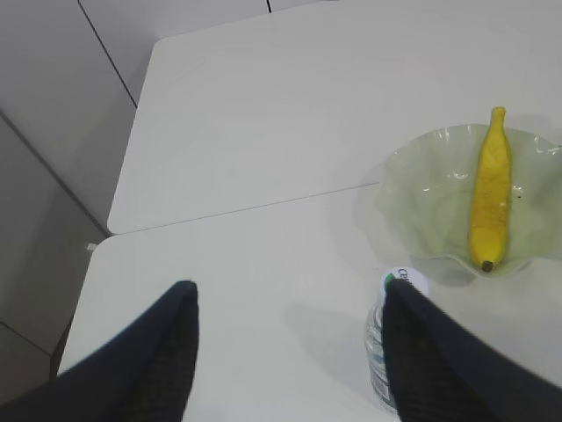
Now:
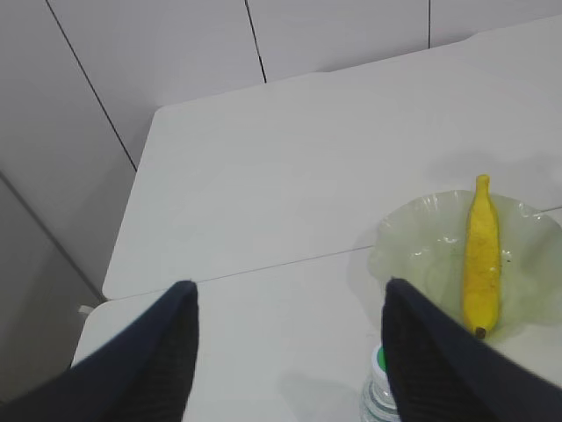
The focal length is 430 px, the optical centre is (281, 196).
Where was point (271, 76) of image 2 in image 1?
[276, 6]
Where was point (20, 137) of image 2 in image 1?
[16, 71]
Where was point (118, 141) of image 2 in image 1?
[117, 76]
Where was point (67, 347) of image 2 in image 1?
[75, 284]
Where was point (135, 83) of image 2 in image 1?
[132, 13]
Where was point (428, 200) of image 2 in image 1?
[439, 135]
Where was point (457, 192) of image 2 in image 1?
[470, 125]
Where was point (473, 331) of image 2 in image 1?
[480, 264]
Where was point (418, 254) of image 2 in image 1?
[426, 190]
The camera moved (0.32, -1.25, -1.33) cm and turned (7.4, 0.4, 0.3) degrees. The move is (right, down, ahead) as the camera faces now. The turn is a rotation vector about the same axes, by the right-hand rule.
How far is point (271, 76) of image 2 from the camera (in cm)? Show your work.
Match in image 1: (276, 6)
Lens distortion: small
With the camera's turn undone = (276, 6) rotated by (-7.4, -0.4, -0.3) degrees = (272, 69)
Parallax in y = 69 − 76 = -7 px, too small to triangulate
Depth by eye ≈ 106.2 cm
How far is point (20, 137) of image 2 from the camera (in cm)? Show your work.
Match in image 1: (16, 71)
Lens distortion: small
With the camera's turn undone = (16, 71) rotated by (-7.4, -0.4, -0.3) degrees = (19, 130)
Parallax in y = 130 − 137 = -7 px, too small to triangulate
Depth by eye ≈ 109.9 cm
